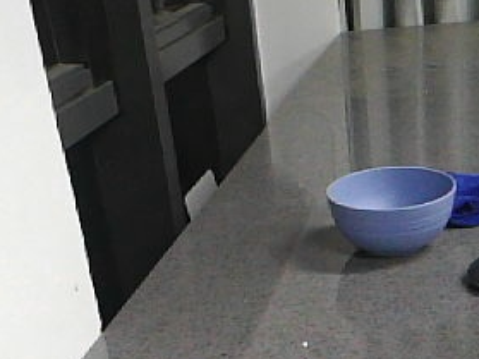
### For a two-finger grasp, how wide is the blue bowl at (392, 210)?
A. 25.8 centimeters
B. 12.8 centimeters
B

